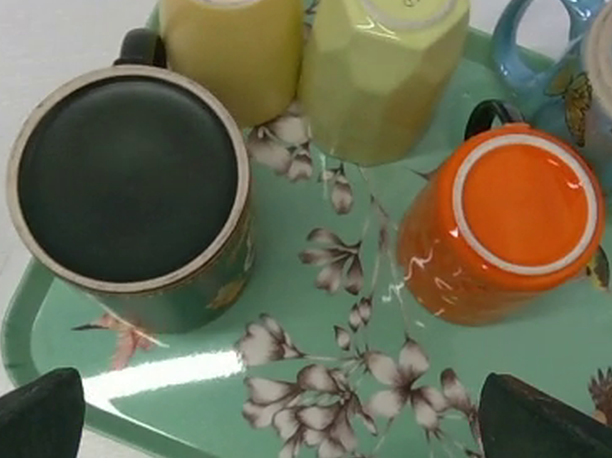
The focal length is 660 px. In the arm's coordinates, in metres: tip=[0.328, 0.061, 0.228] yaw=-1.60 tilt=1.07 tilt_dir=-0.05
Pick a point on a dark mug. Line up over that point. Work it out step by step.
Dark mug: at (126, 178)
Spot straight below the gripper: (272, 415)
Error right in the image ≈ -0.063 m
Error up in the image ≈ 0.094 m
Image right, in the arm's axes = (cos(yaw), sin(yaw)) = (cos(-1.60), sin(-1.60)) = (-0.029, -1.000)
Image up, in the arm's axes = (-sin(yaw), cos(yaw)) = (1.000, -0.029)
Move = error right · image right + error up · image up = -0.063 · (-0.029, -1.000) + 0.094 · (1.000, -0.029) = (0.096, 0.060) m
Goal = tip + move = (0.328, 0.061) + (0.096, 0.060) = (0.424, 0.121) m
Length of the move = √(0.096² + 0.060²) = 0.113 m
Lined up already (within 0.02 m)? 0.113 ≥ 0.02, so no
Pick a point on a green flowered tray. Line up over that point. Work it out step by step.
Green flowered tray: at (321, 400)
Spot straight below the gripper: (272, 415)
Error right in the image ≈ 0.028 m
Error up in the image ≈ 0.009 m
Image right, in the arm's axes = (cos(yaw), sin(yaw)) = (cos(-1.60), sin(-1.60)) = (-0.029, -1.000)
Image up, in the arm's axes = (-sin(yaw), cos(yaw)) = (1.000, -0.029)
Move = error right · image right + error up · image up = 0.028 · (-0.029, -1.000) + 0.009 · (1.000, -0.029) = (0.008, -0.028) m
Goal = tip + move = (0.328, 0.061) + (0.008, -0.028) = (0.336, 0.033) m
Length of the move = √(0.008² + (-0.028)²) = 0.029 m
Lined up already (within 0.02 m)? 0.029 ≥ 0.02, so no
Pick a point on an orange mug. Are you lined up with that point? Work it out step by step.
Orange mug: at (503, 223)
Spot straight below the gripper: (272, 415)
Error right in the image ≈ 0.107 m
Error up in the image ≈ 0.086 m
Image right, in the arm's axes = (cos(yaw), sin(yaw)) = (cos(-1.60), sin(-1.60)) = (-0.029, -1.000)
Image up, in the arm's axes = (-sin(yaw), cos(yaw)) = (1.000, -0.029)
Move = error right · image right + error up · image up = 0.107 · (-0.029, -1.000) + 0.086 · (1.000, -0.029) = (0.083, -0.109) m
Goal = tip + move = (0.328, 0.061) + (0.083, -0.109) = (0.411, -0.048) m
Length of the move = √(0.083² + (-0.109)²) = 0.137 m
Lined up (within 0.02 m)? 0.137 ≥ 0.02, so no
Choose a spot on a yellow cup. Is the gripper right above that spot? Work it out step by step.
Yellow cup: at (232, 5)
Spot straight below the gripper: (272, 415)
Error right in the image ≈ -0.021 m
Error up in the image ≈ 0.182 m
Image right, in the arm's axes = (cos(yaw), sin(yaw)) = (cos(-1.60), sin(-1.60)) = (-0.029, -1.000)
Image up, in the arm's axes = (-sin(yaw), cos(yaw)) = (1.000, -0.029)
Move = error right · image right + error up · image up = -0.021 · (-0.029, -1.000) + 0.182 · (1.000, -0.029) = (0.183, 0.016) m
Goal = tip + move = (0.328, 0.061) + (0.183, 0.016) = (0.511, 0.077) m
Length of the move = √(0.183² + 0.016²) = 0.184 m
Lined up (within 0.02 m)? 0.184 ≥ 0.02, so no
